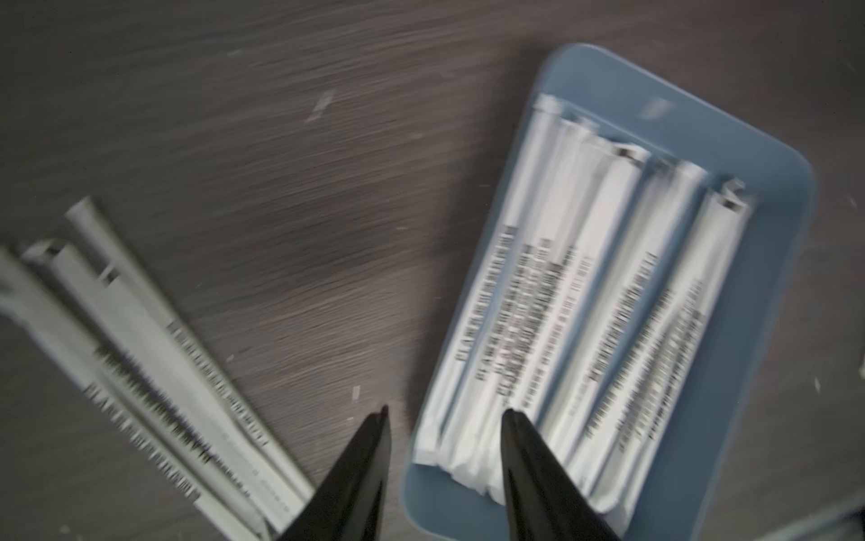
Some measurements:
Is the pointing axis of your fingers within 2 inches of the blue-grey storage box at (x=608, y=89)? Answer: no
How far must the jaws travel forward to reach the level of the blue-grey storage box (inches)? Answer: 5.5
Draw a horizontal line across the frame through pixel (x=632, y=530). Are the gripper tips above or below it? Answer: above
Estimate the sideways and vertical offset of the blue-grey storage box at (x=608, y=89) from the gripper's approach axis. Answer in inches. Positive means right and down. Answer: [3.9, -3.7]
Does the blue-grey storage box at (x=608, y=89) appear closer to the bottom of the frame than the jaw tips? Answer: no
